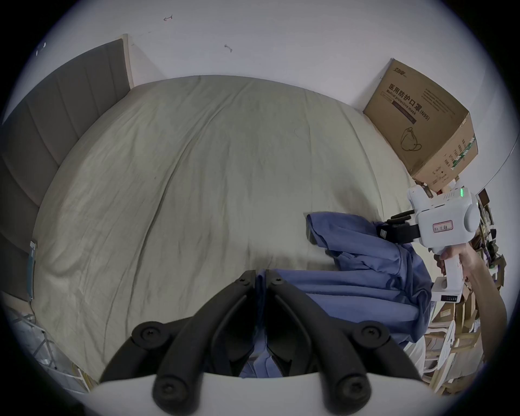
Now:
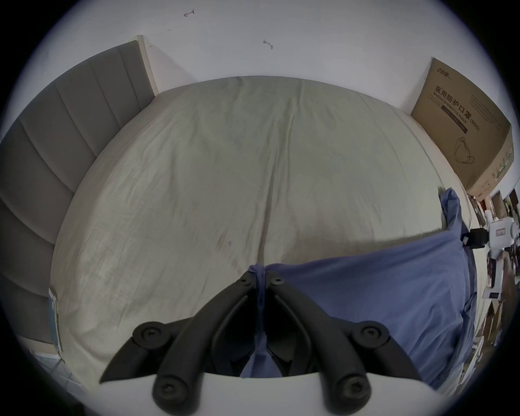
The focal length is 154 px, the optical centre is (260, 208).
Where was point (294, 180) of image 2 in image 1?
[201, 145]
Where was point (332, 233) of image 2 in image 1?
[215, 172]
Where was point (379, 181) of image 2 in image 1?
[272, 147]
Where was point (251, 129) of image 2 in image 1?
[188, 116]
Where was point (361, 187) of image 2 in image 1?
[252, 149]
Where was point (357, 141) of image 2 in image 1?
[268, 122]
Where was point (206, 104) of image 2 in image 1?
[166, 98]
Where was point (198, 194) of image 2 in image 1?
[145, 153]
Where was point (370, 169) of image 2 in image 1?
[268, 139]
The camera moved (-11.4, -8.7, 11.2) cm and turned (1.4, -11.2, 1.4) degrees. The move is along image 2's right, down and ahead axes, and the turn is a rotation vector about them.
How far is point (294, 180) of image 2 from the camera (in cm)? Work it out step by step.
Same point in image 1: (201, 145)
Lens distortion: too large to triangulate
Depth by eye ≈ 20.4 cm
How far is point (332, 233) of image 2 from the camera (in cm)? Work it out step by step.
Same point in image 1: (215, 172)
Lens distortion: too large to triangulate
Depth by eye ≈ 16.6 cm
